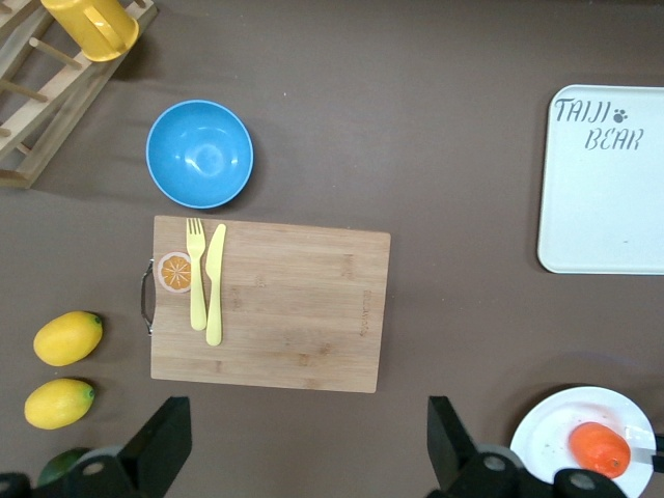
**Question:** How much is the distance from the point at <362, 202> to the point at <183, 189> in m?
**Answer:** approx 0.244 meters

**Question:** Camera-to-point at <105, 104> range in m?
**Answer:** The camera is 0.545 meters from the point at <105, 104>.

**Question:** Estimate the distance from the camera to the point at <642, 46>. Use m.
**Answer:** Roughly 0.557 meters.

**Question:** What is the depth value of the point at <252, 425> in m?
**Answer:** Roughly 0.606 meters from the viewpoint.

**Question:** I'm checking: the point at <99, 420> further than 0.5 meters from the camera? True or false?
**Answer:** true

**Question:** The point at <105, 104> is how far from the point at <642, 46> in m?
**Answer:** Looks like 0.748 meters.

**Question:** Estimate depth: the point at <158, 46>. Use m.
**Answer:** About 0.538 meters from the camera.

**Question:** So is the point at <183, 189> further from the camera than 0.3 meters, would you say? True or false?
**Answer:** true

